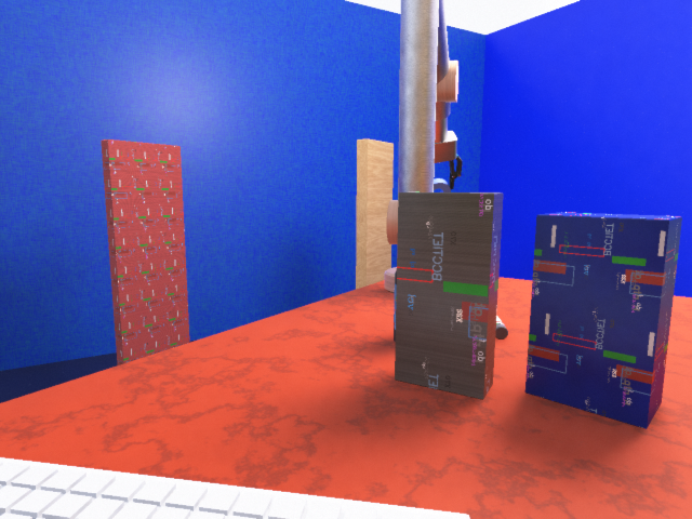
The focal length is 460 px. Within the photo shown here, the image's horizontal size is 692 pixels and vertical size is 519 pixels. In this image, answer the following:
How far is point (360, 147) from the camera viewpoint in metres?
2.256

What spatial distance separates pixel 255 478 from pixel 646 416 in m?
0.293

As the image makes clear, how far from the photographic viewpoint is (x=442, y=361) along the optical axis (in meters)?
0.416

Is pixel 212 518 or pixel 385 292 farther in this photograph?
pixel 385 292

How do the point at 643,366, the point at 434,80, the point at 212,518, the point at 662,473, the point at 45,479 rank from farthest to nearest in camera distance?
1. the point at 434,80
2. the point at 643,366
3. the point at 662,473
4. the point at 45,479
5. the point at 212,518

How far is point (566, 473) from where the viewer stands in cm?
29.9

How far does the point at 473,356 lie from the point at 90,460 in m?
0.301

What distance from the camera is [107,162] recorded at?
1747mm

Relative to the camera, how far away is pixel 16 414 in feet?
1.224

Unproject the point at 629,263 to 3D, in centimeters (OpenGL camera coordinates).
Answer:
(21.5, -0.3, -34.9)

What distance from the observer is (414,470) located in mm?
301

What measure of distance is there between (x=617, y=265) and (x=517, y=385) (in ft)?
0.480

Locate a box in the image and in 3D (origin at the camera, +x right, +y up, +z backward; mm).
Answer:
(602, 311), at (204, -42, -366)

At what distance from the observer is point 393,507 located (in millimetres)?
245

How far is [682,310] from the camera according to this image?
0.706m

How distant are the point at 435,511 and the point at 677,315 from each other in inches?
24.62

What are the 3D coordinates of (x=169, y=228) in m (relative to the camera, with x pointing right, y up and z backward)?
(-0.757, 0.132, -1.976)

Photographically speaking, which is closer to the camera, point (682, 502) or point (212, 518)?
point (212, 518)
